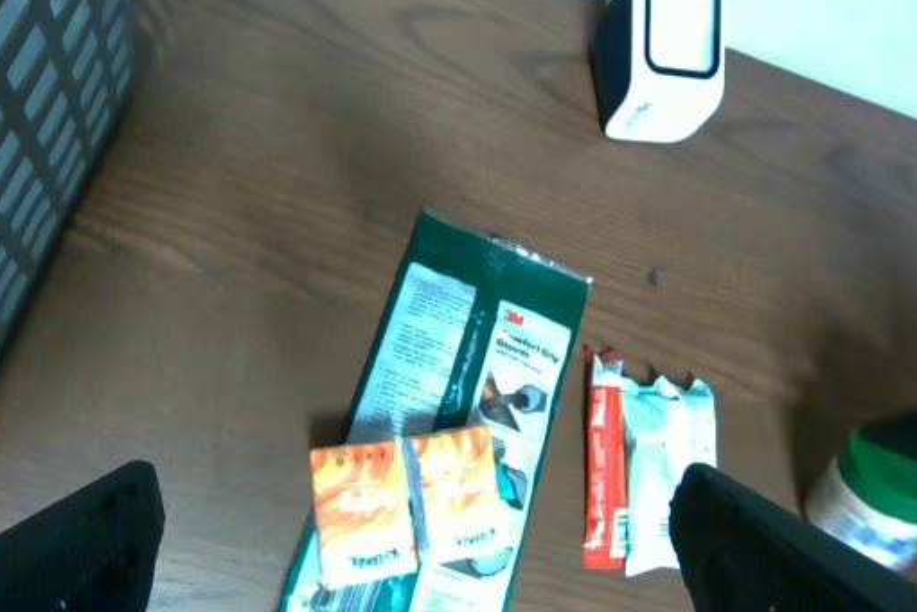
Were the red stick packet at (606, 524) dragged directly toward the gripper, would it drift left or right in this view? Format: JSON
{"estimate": "left"}

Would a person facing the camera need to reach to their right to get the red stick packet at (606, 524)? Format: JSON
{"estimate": "no"}

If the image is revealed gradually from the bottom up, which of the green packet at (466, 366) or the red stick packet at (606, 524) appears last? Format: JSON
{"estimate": "the green packet"}

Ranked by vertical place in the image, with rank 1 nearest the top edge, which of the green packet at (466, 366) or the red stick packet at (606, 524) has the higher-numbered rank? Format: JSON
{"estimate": "the red stick packet"}

